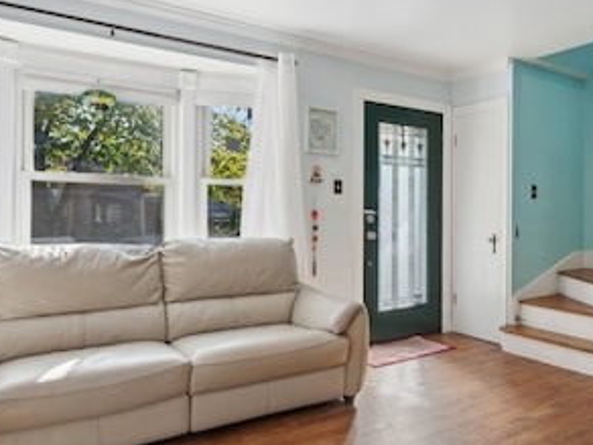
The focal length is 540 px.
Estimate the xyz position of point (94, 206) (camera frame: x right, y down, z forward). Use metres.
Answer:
(-1.24, -0.11, 3.94)

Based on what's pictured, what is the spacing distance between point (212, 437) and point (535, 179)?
3209 millimetres

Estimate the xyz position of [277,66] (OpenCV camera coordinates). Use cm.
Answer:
(-10, -114, 404)

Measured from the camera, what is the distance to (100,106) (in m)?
3.95

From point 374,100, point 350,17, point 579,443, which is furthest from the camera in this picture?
point 374,100

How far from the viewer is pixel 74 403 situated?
266 cm

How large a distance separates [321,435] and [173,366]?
2.67ft

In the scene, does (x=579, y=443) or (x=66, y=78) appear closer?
(x=579, y=443)

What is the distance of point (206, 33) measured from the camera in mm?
3941

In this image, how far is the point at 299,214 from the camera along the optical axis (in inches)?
159

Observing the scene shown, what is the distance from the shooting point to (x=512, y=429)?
2.70 m

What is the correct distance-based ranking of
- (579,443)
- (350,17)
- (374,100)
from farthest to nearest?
(374,100) → (350,17) → (579,443)

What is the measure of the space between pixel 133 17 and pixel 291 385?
2482 mm

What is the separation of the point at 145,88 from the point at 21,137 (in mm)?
787

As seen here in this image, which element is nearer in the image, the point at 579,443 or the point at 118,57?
the point at 579,443

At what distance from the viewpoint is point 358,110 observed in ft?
14.5

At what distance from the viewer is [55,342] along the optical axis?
3.14 meters

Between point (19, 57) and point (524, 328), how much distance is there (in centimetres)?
399

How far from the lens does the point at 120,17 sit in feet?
12.1

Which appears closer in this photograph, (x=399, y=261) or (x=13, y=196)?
(x=13, y=196)

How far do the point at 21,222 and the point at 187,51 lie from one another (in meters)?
1.46

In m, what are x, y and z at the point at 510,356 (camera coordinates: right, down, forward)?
(1.70, 1.06, 4.02)

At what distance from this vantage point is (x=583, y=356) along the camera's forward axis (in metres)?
3.50
